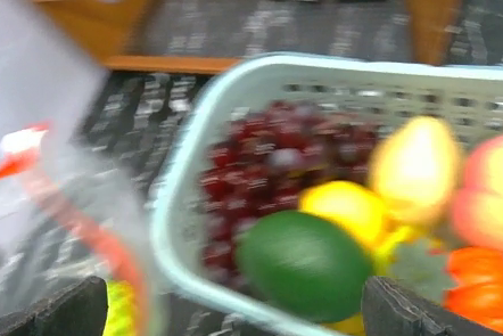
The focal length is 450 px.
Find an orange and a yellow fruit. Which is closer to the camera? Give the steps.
Orange: at (487, 293), depth: about 26.3 cm
Yellow fruit: at (417, 166), depth: about 31.6 cm
Compare the depths: 26.3 < 31.6
Answer: orange
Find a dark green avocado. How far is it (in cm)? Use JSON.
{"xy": [305, 264], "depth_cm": 25.7}
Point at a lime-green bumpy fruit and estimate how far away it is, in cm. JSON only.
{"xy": [117, 324], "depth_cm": 22.0}
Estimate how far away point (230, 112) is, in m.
0.370
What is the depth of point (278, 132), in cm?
29.2
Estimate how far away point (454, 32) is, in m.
0.487
